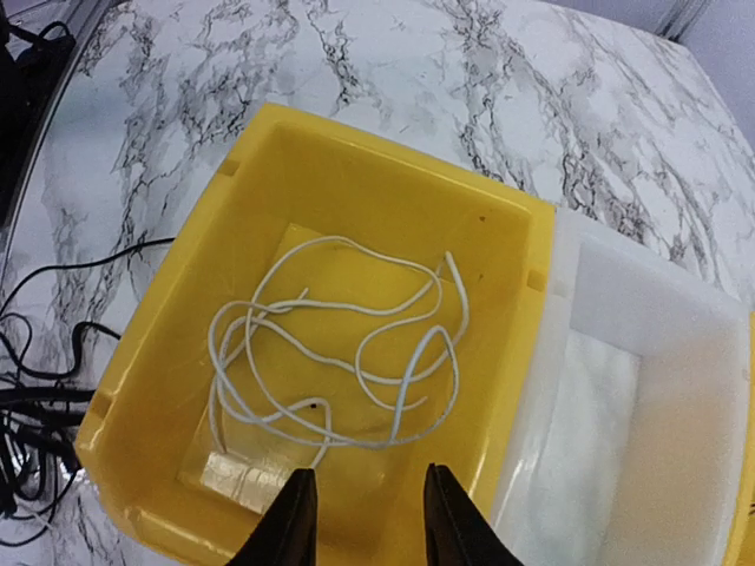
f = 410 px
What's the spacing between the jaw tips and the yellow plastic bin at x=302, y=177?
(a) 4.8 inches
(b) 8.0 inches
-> (a) 4.8 inches
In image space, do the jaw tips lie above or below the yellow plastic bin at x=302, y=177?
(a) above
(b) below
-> (b) below
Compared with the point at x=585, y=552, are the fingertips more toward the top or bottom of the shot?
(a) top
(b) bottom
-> (a) top
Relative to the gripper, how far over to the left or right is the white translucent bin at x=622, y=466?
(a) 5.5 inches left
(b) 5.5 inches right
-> (b) 5.5 inches right
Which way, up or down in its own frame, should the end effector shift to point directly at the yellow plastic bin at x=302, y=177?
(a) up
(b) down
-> (a) up
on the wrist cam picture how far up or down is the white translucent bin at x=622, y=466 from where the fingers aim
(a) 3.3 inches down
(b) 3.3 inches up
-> (a) 3.3 inches down
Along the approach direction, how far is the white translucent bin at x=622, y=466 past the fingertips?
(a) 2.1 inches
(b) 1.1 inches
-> (a) 2.1 inches
